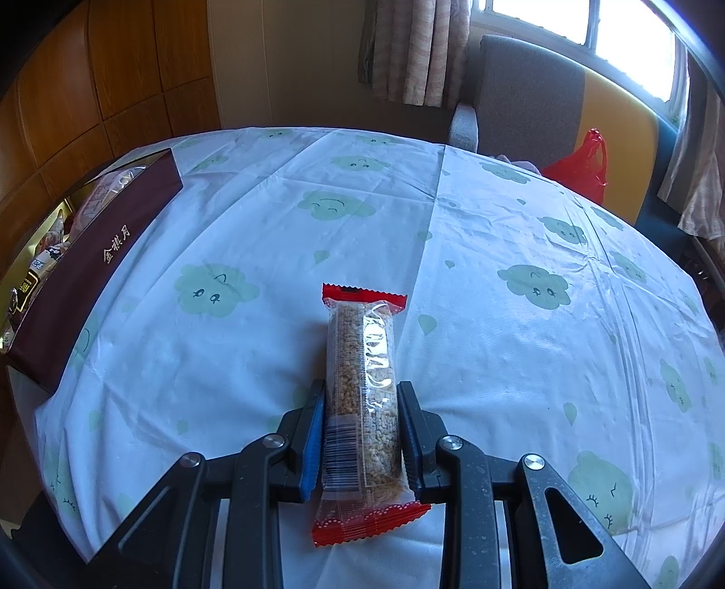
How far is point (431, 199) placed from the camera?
9.29 inches

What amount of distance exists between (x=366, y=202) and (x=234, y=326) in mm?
155

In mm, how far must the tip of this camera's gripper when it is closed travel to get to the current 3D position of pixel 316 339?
37

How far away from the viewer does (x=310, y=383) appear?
128mm

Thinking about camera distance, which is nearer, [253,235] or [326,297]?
[326,297]

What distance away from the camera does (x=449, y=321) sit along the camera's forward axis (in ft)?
0.505

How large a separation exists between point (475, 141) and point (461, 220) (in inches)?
16.08

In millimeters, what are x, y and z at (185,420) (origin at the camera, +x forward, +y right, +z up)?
(109, -85, -50)

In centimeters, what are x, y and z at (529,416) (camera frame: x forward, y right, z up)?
(11.7, 8.7, -5.1)

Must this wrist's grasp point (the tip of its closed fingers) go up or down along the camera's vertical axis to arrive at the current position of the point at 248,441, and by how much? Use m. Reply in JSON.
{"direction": "down", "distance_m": 0.018}

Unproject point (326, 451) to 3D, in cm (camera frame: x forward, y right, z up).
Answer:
(9.0, -1.2, -4.7)

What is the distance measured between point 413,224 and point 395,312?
0.337 ft

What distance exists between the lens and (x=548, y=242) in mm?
210

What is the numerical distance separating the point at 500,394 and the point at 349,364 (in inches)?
3.16

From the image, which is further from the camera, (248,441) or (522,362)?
(522,362)

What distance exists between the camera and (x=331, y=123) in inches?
45.52

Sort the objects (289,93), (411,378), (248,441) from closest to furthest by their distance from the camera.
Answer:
(248,441) → (411,378) → (289,93)

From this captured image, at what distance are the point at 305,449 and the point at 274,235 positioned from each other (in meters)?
0.166

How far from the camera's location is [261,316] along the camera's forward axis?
0.495ft

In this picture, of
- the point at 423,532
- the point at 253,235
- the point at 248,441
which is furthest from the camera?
the point at 253,235

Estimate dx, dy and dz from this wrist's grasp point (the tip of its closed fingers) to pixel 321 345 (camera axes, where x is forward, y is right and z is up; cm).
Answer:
(1.2, -2.1, 2.2)

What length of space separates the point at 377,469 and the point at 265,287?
125 mm

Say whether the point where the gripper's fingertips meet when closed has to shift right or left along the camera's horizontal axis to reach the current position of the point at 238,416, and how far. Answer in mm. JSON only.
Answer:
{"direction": "left", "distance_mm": 57}

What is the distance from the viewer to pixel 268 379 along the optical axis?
12.7cm

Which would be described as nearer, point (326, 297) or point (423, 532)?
point (423, 532)

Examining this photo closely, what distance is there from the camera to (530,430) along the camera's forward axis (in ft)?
0.368

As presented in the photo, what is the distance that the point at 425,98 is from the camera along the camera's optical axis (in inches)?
28.99
